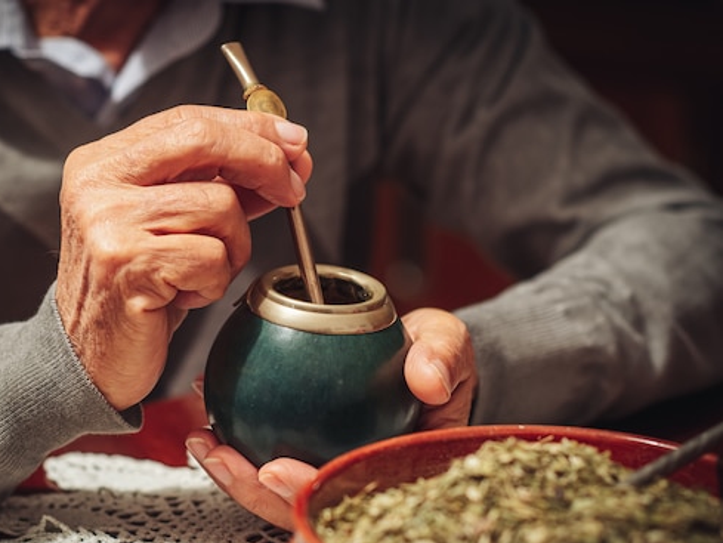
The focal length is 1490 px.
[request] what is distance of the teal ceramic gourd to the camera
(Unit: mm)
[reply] 582 mm
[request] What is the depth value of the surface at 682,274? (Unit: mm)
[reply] 843 mm
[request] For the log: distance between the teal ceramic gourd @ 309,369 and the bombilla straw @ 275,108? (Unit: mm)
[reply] 123 mm
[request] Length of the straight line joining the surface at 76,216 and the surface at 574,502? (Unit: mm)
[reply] 230 mm
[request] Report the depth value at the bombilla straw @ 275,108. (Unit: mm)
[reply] 637 mm
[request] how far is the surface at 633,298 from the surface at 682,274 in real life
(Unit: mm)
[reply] 50 mm
